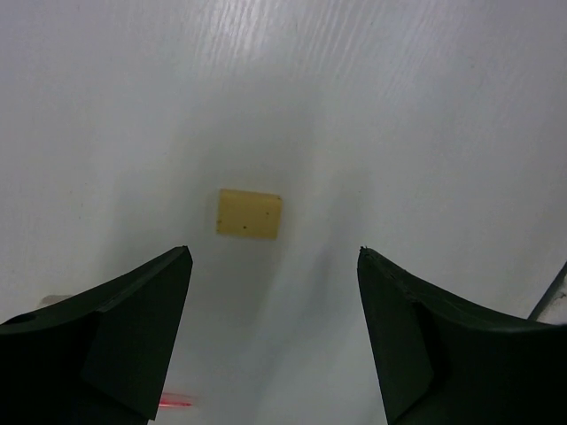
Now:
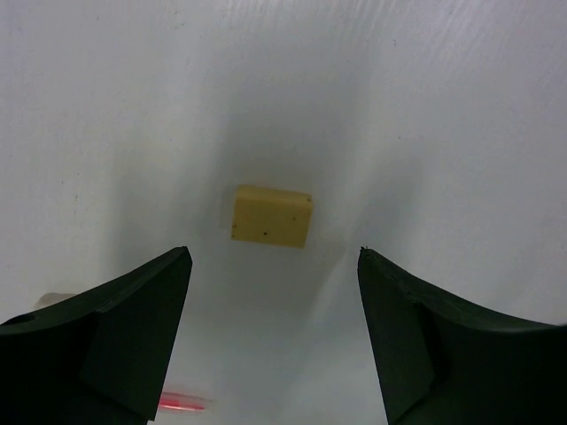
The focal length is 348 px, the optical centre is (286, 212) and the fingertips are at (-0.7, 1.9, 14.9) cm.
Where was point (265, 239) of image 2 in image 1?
[244, 232]
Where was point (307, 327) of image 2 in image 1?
[283, 317]
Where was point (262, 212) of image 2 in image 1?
[241, 208]
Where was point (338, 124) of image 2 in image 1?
[298, 139]
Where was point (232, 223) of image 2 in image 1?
[217, 219]
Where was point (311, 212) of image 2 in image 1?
[281, 208]
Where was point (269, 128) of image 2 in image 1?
[244, 143]
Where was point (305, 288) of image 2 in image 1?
[279, 278]
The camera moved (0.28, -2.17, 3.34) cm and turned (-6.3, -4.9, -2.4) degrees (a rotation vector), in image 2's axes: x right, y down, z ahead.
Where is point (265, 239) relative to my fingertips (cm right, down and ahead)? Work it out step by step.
In image 1: (244, 232)
Lens distortion: small
With the camera's turn undone = (244, 232) rotated by (6.3, 4.9, 2.4) degrees = (274, 193)
Shift in y = 193 − 239 = -46 px
Pixels from centre = 193 − 212 = -19 px
Depth = (focal length × move down − pixels from centre × move ahead) / shift = (348 × (-2.17) − (-19) × 3.34) / (-46) = (-755.16 − (-63.46)) / (-46) = -691.7 / (-46) = 15.0 cm
Right of the camera = (x − centre x) × depth / focal length = (265 − 286) × 15.0 / 348 = -0.9 cm
Down from the camera = (y − centre y) × depth / focal length = (239 − 212) × 15.0 / 348 = 1.2 cm
From the fingertips = (right, down, depth) − fingertips = (-0.9, 1.2, 15.0) − (-0.7, 1.9, 14.9) = (-0.2, -0.7, 0.1) cm
Between the fingers? maybe
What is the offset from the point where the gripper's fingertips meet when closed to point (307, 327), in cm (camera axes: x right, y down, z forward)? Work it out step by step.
In image 1: (283, 317)
Lens distortion: small
With the camera's turn undone = (283, 317) rotated by (6.3, 4.9, 2.4) degrees = (309, 277)
Shift in y = 277 − 327 = -50 px
Pixels from centre = 277 − 212 = 65 px
Depth = (focal length × move down − pixels from centre × move ahead) / shift = (348 × (-2.17) − 65 × 3.34) / (-50) = (-755.16 − 217.1) / (-50) = -972.26 / (-50) = 19.4 cm
Right of the camera = (x − centre x) × depth / focal length = (307 − 286) × 19.4 / 348 = 1.2 cm
Down from the camera = (y − centre y) × depth / focal length = (327 − 212) × 19.4 / 348 = 6.4 cm
From the fingertips = (right, down, depth) − fingertips = (1.2, 6.4, 19.4) − (-0.7, 1.9, 14.9) = (1.9, 4.5, 4.5) cm
Between the fingers? no
